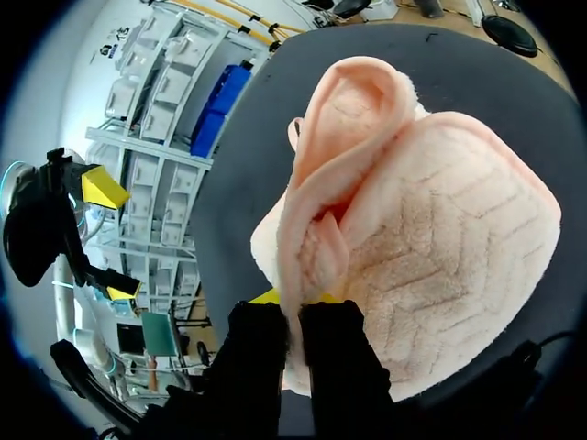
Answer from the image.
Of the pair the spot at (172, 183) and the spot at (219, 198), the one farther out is the spot at (172, 183).
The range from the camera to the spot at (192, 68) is 98.0 cm.
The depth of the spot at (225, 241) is 36.5 cm.
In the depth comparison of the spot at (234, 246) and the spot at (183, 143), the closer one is the spot at (234, 246).
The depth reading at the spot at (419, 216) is 9.7 cm.
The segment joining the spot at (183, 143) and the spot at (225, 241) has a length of 175.3 cm.
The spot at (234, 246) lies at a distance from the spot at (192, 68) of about 153.1 cm.
